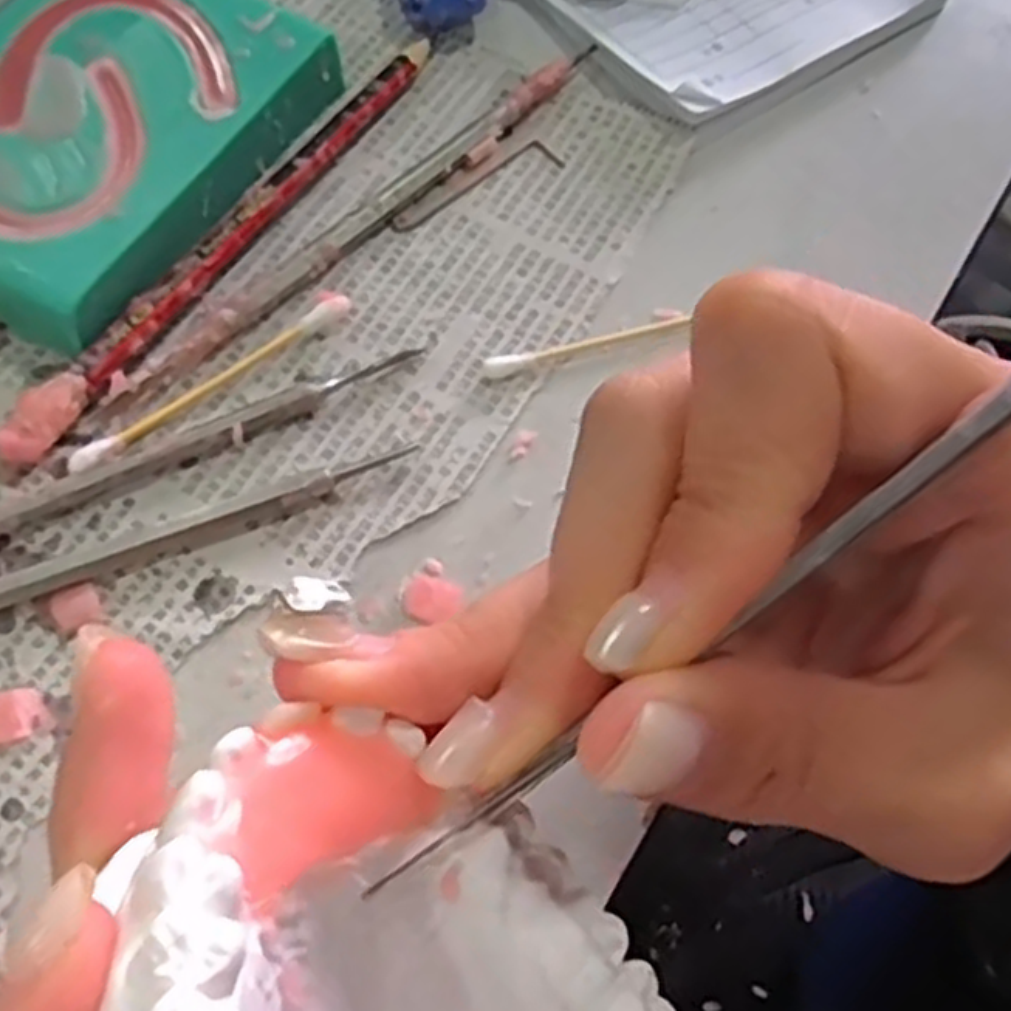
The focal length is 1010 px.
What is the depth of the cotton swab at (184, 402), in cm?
23.3
